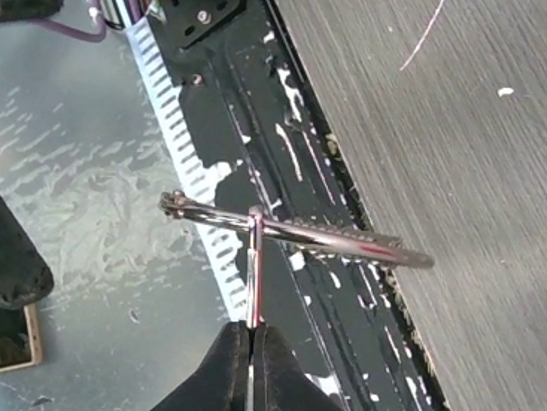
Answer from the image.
**Question:** Is the spot at x=403, y=119 further back in the scene than the spot at x=109, y=370?
1: Yes
2: No
**Answer:** 2

**Question:** Is the spot at x=389, y=304 further back in the scene than the spot at x=85, y=149?
1: Yes
2: No
**Answer:** 2

**Question:** Is the spot at x=494, y=45 further back in the scene than the spot at x=128, y=224?
1: No
2: Yes
**Answer:** 1

